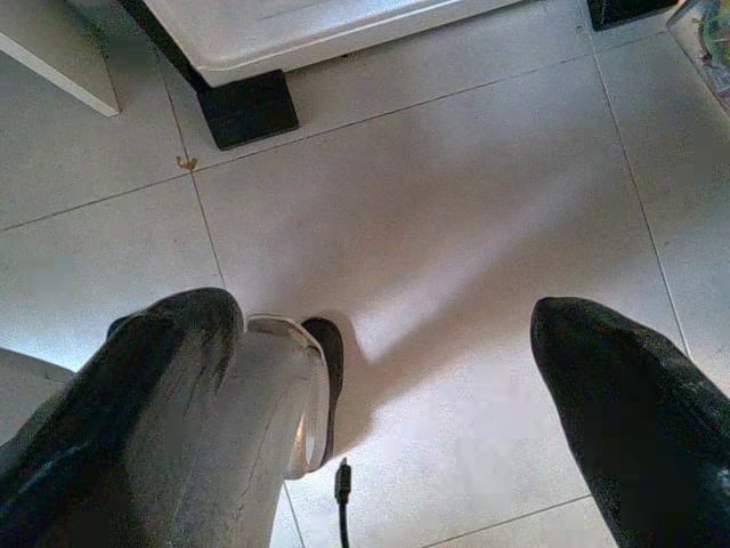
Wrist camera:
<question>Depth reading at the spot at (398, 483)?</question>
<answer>Estimated at 62.3 cm.</answer>
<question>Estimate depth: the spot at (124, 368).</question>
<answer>About 6.6 cm from the camera.</answer>
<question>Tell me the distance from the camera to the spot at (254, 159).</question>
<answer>Somewhere near 60.9 cm.</answer>
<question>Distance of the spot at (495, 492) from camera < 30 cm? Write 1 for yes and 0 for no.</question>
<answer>0</answer>
